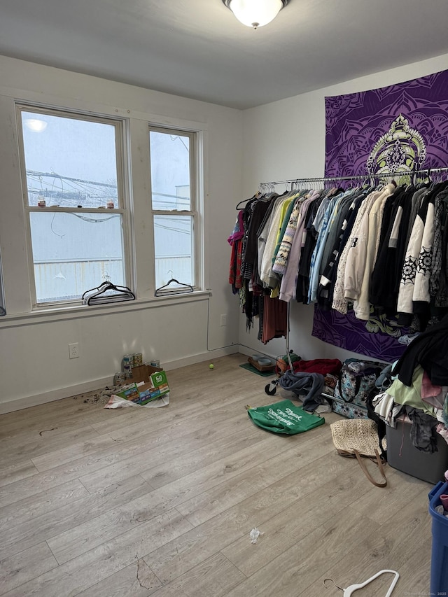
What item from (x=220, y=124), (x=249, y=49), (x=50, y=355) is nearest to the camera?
(x=249, y=49)

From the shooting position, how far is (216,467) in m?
2.44

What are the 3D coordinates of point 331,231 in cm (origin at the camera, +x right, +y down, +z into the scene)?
(72, -45, 269)

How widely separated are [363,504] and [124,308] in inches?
94.7

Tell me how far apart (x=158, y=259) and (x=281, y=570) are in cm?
277

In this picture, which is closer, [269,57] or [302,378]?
[269,57]

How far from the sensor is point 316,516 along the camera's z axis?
2031 mm

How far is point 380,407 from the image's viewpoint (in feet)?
7.63

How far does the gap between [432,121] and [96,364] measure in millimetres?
3154

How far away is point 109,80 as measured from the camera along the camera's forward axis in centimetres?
325

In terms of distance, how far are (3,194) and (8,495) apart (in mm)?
1997

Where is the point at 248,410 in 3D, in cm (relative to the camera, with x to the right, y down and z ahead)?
(19, 86, 309)

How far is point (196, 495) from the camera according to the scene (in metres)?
2.19

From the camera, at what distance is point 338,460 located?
2.50m

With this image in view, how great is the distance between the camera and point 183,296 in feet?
13.0

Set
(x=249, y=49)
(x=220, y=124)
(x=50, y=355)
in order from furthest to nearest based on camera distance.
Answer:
(x=220, y=124), (x=50, y=355), (x=249, y=49)

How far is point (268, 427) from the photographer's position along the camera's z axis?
2854 millimetres

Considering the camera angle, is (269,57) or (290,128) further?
(290,128)

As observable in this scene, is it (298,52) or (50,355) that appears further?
(50,355)

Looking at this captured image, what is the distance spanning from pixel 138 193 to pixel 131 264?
2.05ft

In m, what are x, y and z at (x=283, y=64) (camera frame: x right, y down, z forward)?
(0.42, -1.65, 2.83)

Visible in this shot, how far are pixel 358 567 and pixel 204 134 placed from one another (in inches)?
141

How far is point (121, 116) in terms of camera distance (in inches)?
132
